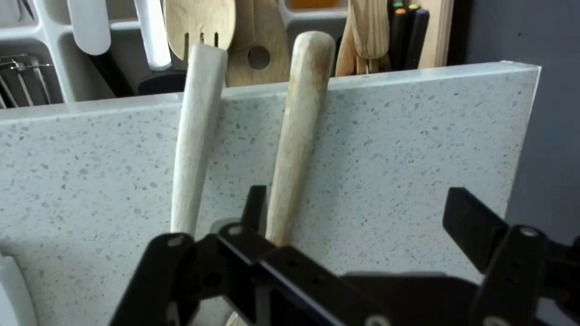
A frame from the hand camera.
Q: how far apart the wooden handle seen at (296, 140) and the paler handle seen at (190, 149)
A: Taking depth into account, the wooden handle seen at (296, 140) and the paler handle seen at (190, 149) are 6.3 cm apart.
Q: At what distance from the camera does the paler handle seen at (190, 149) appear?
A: The picture puts the paler handle seen at (190, 149) at a depth of 19.0 cm.
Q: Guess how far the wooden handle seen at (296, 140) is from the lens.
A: The camera depth at the wooden handle seen at (296, 140) is 20.5 cm.
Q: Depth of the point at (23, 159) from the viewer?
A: Relative to the camera, the point at (23, 159) sits at a depth of 19.0 cm.
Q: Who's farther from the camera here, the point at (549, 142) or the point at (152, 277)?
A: Of the point at (549, 142) and the point at (152, 277), the camera is farther from the point at (549, 142).
